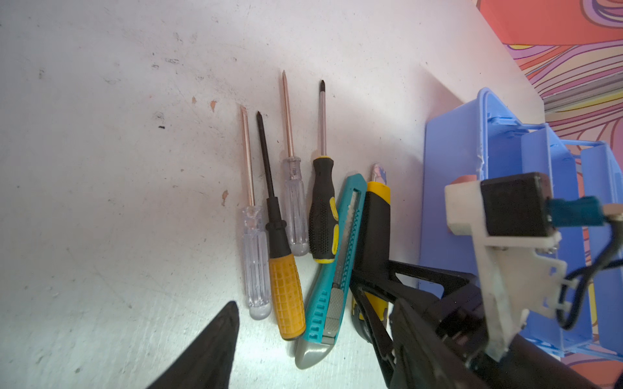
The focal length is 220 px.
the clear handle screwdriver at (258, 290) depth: 15 cm.
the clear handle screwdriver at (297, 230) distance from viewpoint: 17 cm.
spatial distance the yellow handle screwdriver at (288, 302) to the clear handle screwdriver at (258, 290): 2 cm.
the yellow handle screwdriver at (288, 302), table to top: 2 cm.
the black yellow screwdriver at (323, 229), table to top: 2 cm.
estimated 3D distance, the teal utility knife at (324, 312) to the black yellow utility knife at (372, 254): 7 cm.
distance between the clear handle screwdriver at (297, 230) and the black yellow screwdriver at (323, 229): 2 cm.
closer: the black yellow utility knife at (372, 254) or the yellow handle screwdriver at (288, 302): The yellow handle screwdriver.
